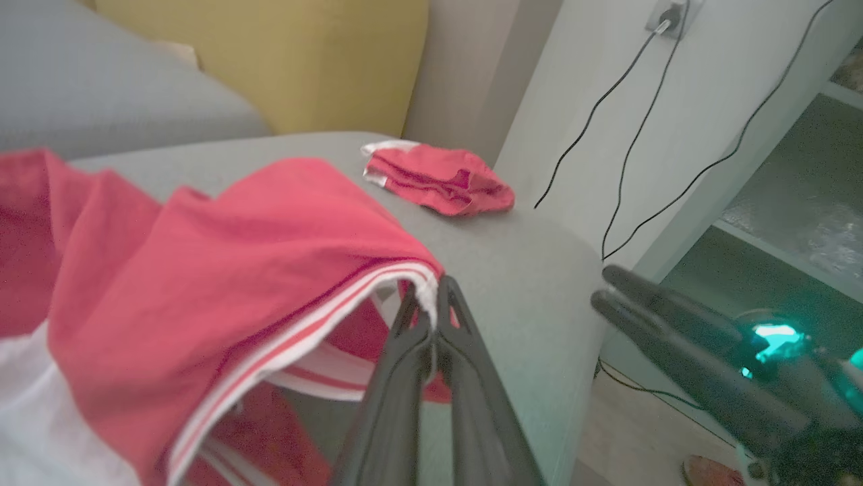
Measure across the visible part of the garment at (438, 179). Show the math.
Physical size ≈ 19.2 cm
Edge pixels: (366, 168), (513, 192)
Size in pixels = √((513 − 366)² + (192 − 168)²) = 149 px
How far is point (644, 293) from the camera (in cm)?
17.4
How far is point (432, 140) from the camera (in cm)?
84.6
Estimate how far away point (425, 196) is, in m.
0.378
